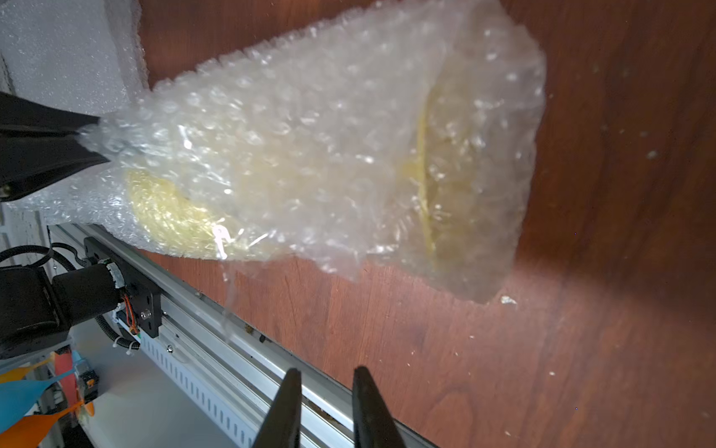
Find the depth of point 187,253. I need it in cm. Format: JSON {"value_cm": 14.1}
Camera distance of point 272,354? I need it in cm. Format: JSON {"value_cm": 23.8}
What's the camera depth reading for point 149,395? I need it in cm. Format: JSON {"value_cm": 38.0}
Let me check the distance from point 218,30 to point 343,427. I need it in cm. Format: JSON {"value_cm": 28.4}
